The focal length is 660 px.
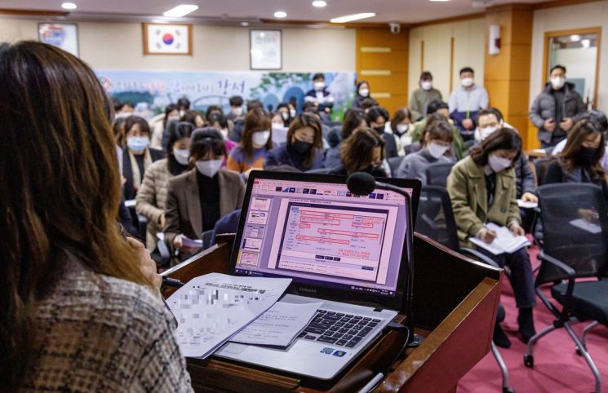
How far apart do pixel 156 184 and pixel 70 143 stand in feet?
12.1

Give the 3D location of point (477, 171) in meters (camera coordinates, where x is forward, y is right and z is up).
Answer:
(4.05, 1.07, 0.15)

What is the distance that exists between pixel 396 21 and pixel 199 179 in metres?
9.96

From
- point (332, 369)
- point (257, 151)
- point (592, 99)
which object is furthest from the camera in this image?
point (592, 99)

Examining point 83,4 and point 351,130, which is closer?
point 351,130

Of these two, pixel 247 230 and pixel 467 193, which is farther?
pixel 467 193

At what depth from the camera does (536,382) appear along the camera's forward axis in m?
3.44

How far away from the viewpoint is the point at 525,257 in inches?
159

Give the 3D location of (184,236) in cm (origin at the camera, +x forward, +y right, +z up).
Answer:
(390, -71, -24)

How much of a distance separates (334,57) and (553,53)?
14.6ft

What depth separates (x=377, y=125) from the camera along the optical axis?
715 cm

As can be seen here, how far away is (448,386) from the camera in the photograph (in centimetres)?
137

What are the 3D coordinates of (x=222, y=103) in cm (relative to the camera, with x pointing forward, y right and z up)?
(1188, -147, 169)

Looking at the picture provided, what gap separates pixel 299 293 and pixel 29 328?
2.84 ft

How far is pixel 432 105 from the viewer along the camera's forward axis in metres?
8.67

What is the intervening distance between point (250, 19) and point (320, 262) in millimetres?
11229

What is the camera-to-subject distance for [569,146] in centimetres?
475

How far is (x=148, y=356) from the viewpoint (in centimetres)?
87

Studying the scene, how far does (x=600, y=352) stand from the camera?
3.76 meters

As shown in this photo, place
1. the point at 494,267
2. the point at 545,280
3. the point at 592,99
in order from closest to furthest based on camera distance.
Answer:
the point at 494,267 → the point at 545,280 → the point at 592,99

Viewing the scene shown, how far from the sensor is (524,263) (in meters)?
4.02

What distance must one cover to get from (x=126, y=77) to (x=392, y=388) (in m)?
10.7

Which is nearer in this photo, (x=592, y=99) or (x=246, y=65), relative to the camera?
(x=592, y=99)
